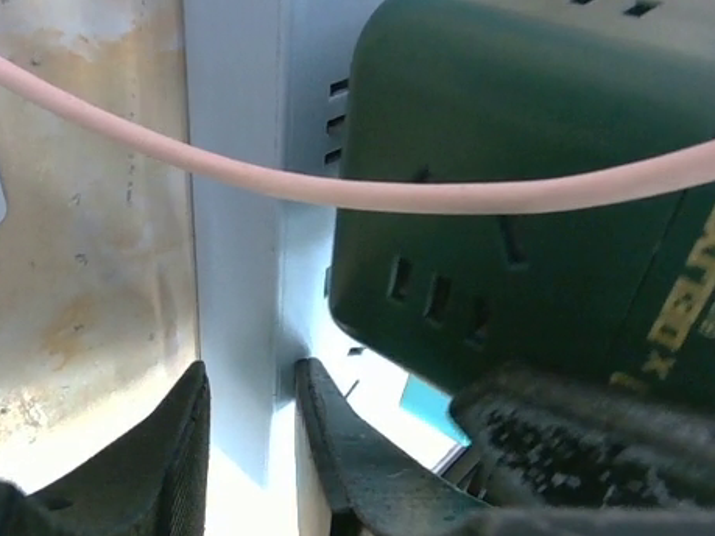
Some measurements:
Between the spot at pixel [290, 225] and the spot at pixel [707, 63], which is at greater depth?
the spot at pixel [290, 225]

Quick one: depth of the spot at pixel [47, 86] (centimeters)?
8.7 cm

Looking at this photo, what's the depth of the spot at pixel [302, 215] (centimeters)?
12.3 cm

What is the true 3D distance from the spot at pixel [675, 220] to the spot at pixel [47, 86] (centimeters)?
7.8 cm

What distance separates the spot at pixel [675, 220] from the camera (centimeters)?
7.6 cm

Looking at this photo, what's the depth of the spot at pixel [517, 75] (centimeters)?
8.0 cm

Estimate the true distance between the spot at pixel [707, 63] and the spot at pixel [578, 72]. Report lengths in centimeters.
1.2 cm

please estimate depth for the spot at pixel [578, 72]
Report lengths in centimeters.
7.7 cm

